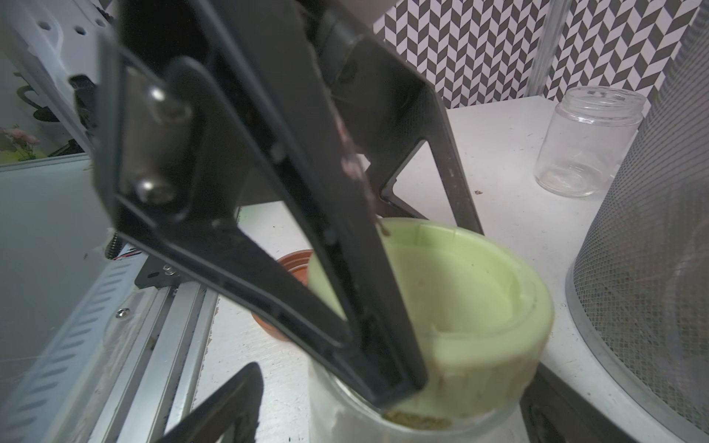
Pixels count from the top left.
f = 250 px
Looking at the image, how far left or right of the fingertips is the jar @ (x=596, y=119)? Answer in centimeters. Number only. Positive means right.
26.1
gripper pushed 10 centimeters where it points... still short of the jar @ (x=596, y=119)?
Yes
I need the distance from the fingertips to the pale green lid @ (x=473, y=383). Answer in centimeters. Number only.
5.1
